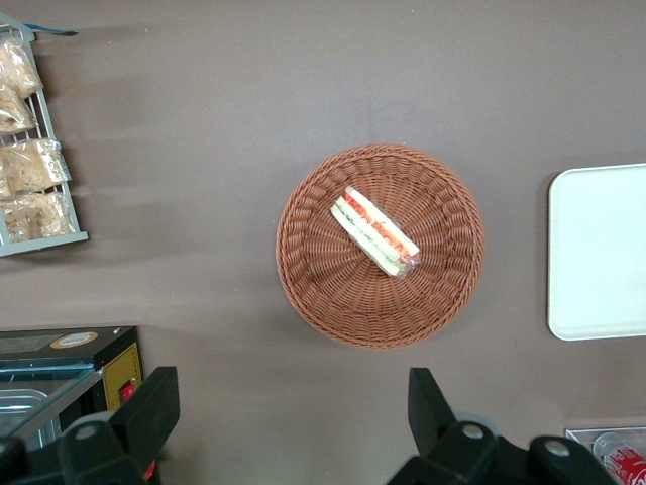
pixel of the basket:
(x=333, y=304)
